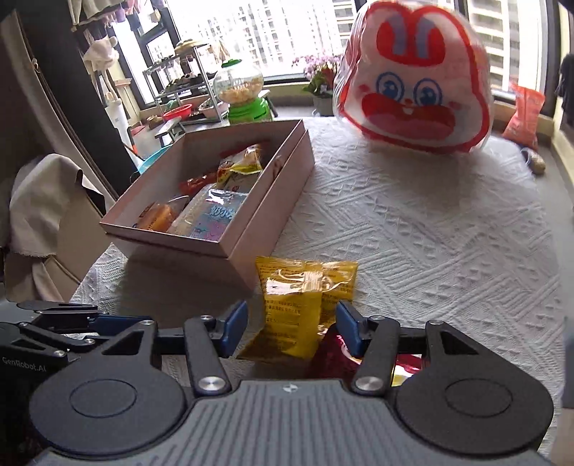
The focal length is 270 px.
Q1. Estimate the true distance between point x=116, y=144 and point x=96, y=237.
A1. 67.2 cm

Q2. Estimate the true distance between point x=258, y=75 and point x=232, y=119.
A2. 9.0 cm

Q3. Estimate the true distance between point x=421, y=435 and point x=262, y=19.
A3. 251.0 cm

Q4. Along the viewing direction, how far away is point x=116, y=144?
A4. 111.8 cm

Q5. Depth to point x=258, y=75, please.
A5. 37.9 cm

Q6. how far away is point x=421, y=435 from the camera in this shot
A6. 3.8 cm

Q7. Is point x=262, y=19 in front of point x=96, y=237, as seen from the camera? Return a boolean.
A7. False

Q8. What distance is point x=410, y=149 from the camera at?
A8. 32.1 cm

